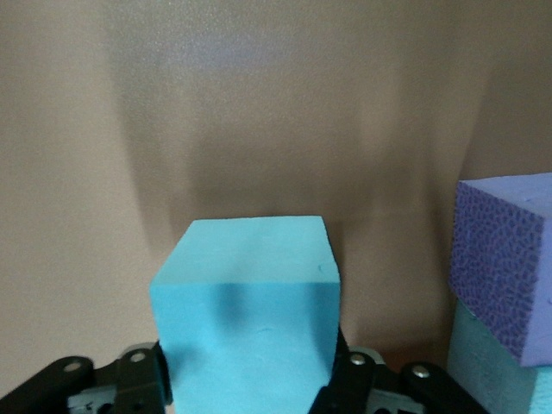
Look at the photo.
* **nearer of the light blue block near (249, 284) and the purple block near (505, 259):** The light blue block
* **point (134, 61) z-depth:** 5.4 inches
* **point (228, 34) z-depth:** 5.3 inches
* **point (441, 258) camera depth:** 6.7 inches
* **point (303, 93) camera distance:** 5.6 inches
